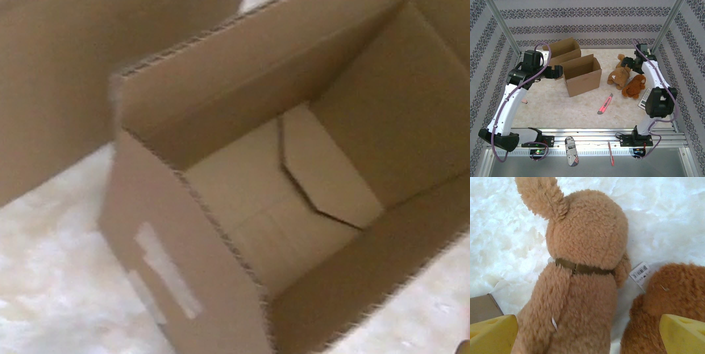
The scene depth at the carton at 39,0 is 230 mm.
The spot at pixel 424,19 is at a depth of 358 mm.
Between the spot at pixel 297,282 and the carton at 39,0, the distance is 300 mm.
